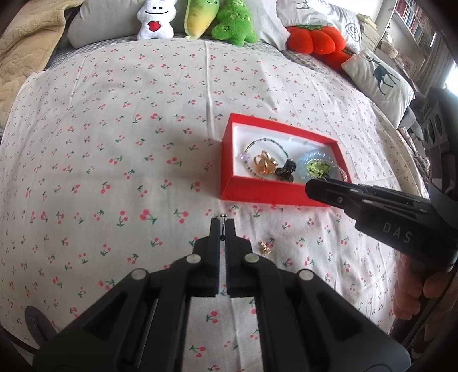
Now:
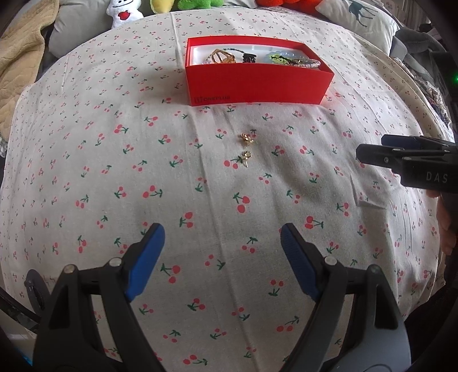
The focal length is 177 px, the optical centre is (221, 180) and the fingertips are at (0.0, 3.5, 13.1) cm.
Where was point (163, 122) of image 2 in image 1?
[194, 222]
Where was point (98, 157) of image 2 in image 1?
[121, 241]
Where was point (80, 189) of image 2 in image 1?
[102, 267]
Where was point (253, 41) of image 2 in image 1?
[291, 131]
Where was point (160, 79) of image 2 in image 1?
[189, 150]
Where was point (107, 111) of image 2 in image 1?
[127, 178]
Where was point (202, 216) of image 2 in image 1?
[225, 316]
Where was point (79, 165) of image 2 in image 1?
[97, 240]
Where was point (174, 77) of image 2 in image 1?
[204, 152]
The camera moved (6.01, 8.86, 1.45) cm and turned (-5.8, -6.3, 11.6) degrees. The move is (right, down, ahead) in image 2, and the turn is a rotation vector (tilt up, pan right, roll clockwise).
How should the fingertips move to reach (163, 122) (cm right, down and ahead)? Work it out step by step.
Match in image 1: (194, 222)
Lens distortion: small
With the camera's turn undone = (194, 222) rotated by (5.8, 6.3, -11.6) degrees = (221, 206)
Shift in y = 206 - 122 = 84 px
Pixels from centre = 206 - 180 = 26 px
Depth = (focal length × move down - pixels from centre × move ahead) / shift = (177 × 8.86 - 26 × 1.45) / 84 = (1568.22 - 37.7) / 84 = 1530.52 / 84 = 18.2 cm
Right of the camera ≈ -6.5 cm
Down from the camera ≈ -6.4 cm
From the fingertips = (right, down, depth) - fingertips = (-6.5, -6.4, 18.2) - (0.0, 3.5, 13.1) = (-6.5, -9.9, 5.1) cm
Is that point where the fingertips would close? no
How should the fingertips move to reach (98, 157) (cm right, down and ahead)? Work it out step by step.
Match in image 1: (121, 241)
Lens distortion: too large to triangulate
Estimated depth ≈ 15.6 cm
Right of the camera ≈ -13.2 cm
Down from the camera ≈ -2.4 cm
From the fingertips = (right, down, depth) - fingertips = (-13.2, -2.4, 15.6) - (0.0, 3.5, 13.1) = (-13.2, -5.9, 2.5) cm
Is that point where the fingertips would close? no
